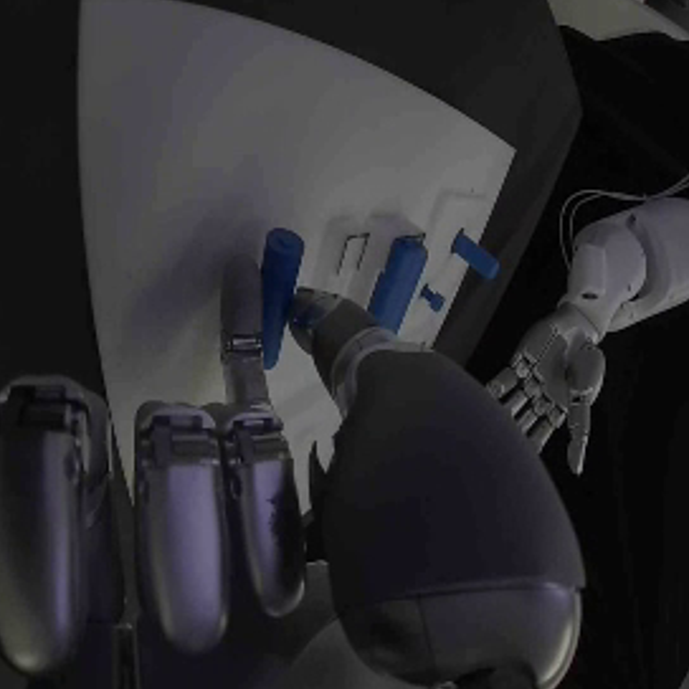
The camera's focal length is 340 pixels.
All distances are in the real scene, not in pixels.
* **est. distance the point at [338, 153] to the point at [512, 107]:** 25cm
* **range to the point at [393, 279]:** 21cm
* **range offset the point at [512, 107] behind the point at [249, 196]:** 16cm
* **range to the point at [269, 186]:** 14cm
